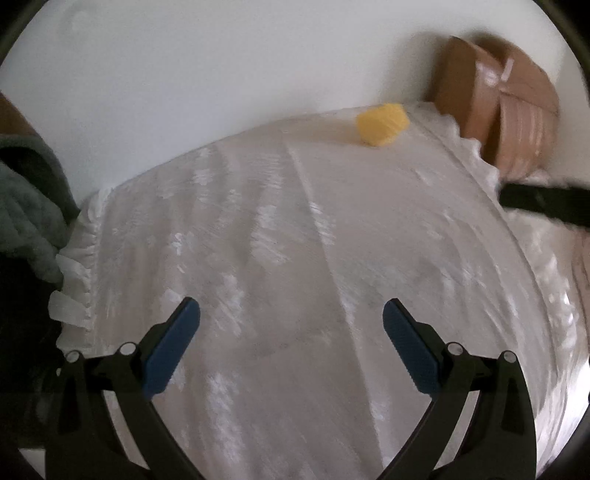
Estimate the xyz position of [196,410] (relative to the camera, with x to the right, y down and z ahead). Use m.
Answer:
(-0.085, 0.152, 0.150)

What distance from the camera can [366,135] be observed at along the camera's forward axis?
0.272m

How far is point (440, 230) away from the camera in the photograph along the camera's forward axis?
222mm

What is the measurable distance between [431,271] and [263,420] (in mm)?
213

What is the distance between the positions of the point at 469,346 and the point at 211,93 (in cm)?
43.1

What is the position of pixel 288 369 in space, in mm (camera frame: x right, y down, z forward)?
(-1, 107, 169)

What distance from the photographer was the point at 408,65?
280mm

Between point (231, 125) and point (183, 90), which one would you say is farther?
point (231, 125)

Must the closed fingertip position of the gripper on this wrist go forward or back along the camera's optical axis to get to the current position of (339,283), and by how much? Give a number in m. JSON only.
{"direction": "forward", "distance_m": 0.073}

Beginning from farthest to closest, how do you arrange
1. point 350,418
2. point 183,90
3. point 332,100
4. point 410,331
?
point 332,100 → point 183,90 → point 350,418 → point 410,331

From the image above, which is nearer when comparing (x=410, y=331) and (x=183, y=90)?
(x=410, y=331)

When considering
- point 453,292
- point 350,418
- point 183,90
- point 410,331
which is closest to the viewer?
point 410,331

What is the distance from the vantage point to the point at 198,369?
0.555 ft

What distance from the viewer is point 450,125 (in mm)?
302

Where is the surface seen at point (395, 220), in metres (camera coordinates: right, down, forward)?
(0.115, -0.022, 0.232)

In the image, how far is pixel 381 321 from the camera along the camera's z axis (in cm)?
18.3

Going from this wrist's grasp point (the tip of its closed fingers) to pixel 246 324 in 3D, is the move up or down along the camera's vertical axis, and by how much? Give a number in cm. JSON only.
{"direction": "down", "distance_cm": 3.9}

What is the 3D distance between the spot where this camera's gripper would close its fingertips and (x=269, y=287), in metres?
0.077

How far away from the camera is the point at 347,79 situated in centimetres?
29.2

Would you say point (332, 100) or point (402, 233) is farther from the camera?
point (332, 100)

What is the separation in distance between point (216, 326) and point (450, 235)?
10.59 inches

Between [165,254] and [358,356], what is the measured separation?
22.2 cm

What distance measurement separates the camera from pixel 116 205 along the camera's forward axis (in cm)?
27.0

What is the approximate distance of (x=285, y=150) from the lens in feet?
0.957

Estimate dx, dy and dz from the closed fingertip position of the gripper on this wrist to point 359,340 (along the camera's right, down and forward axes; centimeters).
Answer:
(6.0, 5.1, 4.6)

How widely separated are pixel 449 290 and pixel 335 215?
0.486 feet

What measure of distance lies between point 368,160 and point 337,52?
0.180m
